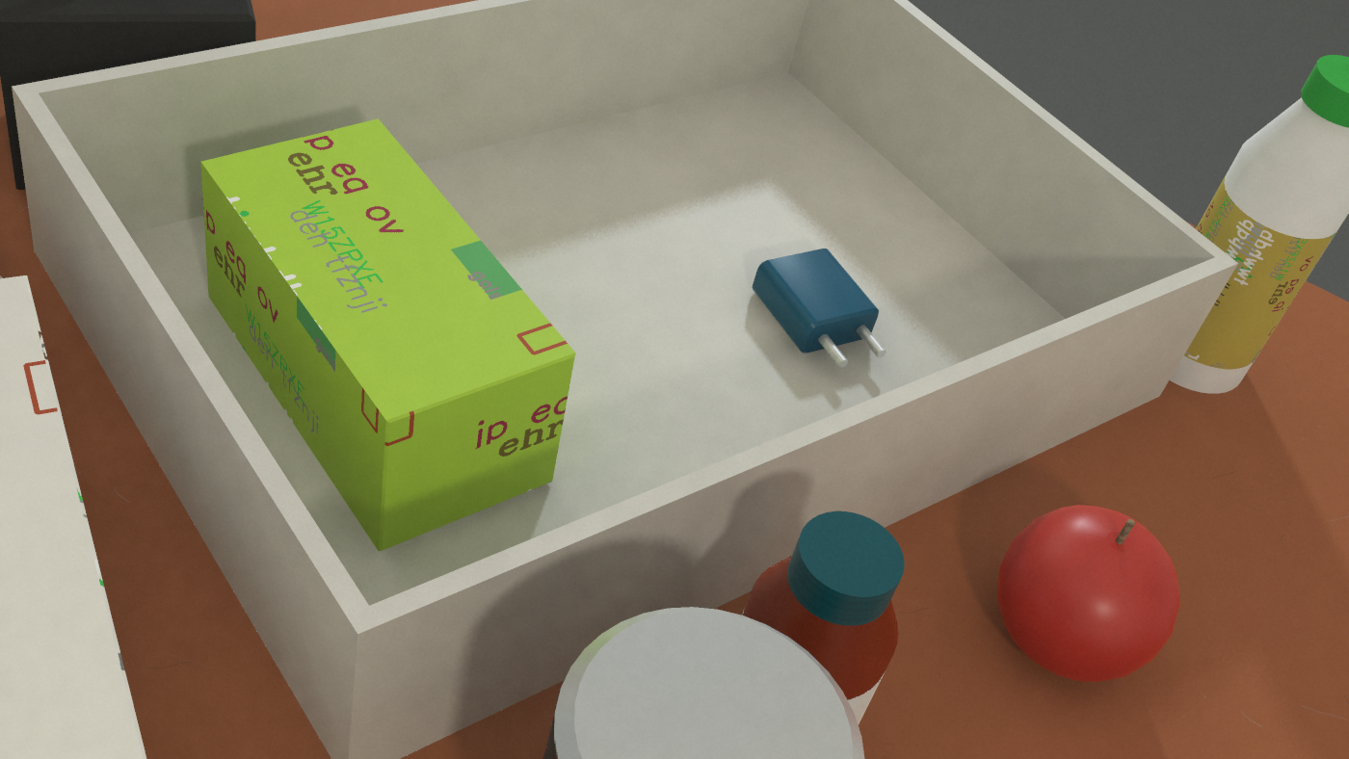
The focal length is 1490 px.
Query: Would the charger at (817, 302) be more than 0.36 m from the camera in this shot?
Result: yes
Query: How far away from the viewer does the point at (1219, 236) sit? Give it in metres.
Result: 0.603 m
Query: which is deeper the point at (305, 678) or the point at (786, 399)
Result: the point at (786, 399)
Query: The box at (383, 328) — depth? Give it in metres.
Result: 0.479 m
